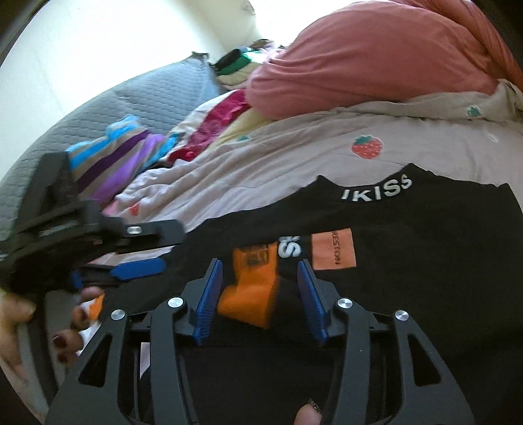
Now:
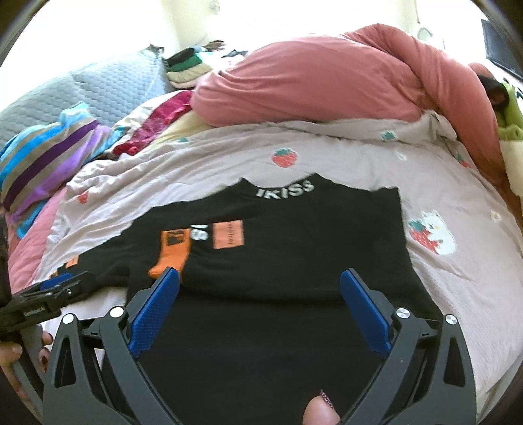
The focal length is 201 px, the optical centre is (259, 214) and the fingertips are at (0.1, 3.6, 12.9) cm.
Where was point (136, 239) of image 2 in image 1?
[194, 258]
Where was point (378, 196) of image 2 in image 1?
[491, 190]
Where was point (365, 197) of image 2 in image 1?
[477, 192]
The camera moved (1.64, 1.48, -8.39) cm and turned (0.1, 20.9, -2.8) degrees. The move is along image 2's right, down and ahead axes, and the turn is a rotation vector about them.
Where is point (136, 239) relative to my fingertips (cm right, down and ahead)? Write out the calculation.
Match in image 1: (194, 258)
Lens distortion: too large to triangulate
Estimated depth ~ 29.3 cm
Right of the camera ~ -20.9 cm
Down from the camera ~ 4.2 cm
From the fingertips = (right, down, depth) - fingertips = (-20.9, 4.2, 29.3) - (0.1, 3.6, 12.9) = (-21.0, 0.6, 16.4) cm
Between the fingers? no
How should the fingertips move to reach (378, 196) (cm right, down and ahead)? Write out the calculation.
Match in image 1: (491, 190)
Lens distortion: too large to triangulate
Estimated depth ~ 26.7 cm
Right of the camera ~ 18.1 cm
Down from the camera ~ -2.7 cm
From the fingertips = (right, down, depth) - fingertips = (18.1, -2.7, 26.7) - (0.1, 3.6, 12.9) = (18.0, -6.3, 13.8) cm
Between the fingers? no
